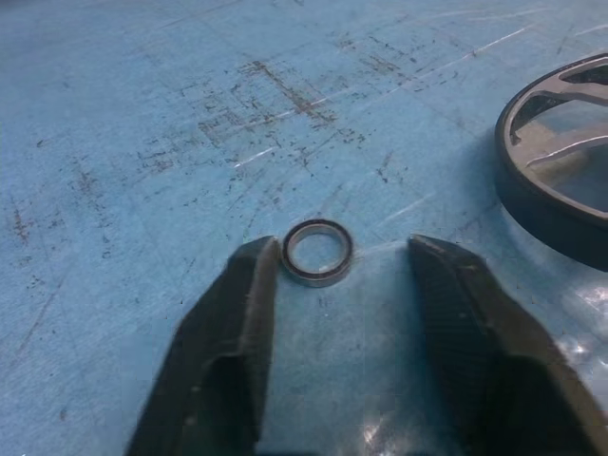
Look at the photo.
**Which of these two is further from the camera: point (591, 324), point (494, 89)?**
point (494, 89)

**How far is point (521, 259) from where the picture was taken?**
10.2 cm

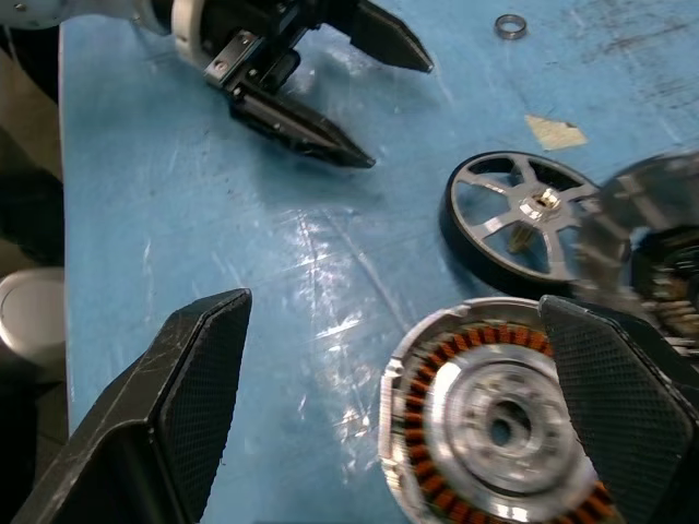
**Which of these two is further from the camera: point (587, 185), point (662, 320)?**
point (587, 185)

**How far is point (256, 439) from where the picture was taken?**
18.9 cm

